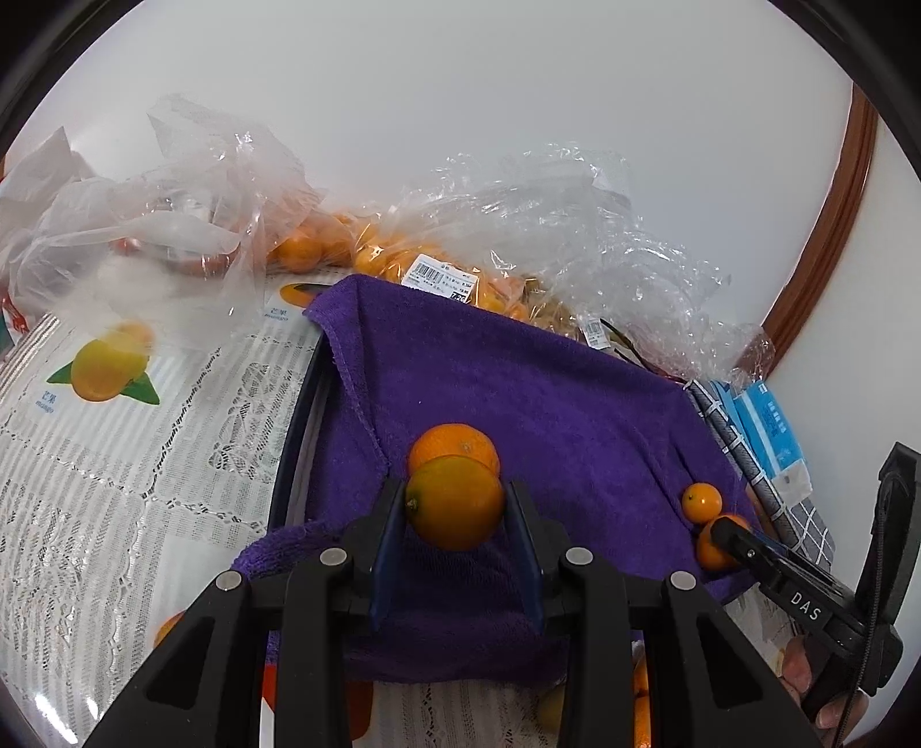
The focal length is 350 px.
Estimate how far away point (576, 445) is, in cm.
22.9
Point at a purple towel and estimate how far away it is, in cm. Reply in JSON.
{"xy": [605, 442], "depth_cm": 24.5}
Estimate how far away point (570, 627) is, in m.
0.07
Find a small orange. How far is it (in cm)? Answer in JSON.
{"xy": [455, 502], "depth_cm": 10.8}
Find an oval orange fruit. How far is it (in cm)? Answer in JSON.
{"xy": [442, 440], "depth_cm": 14.9}
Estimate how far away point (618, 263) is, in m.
0.36
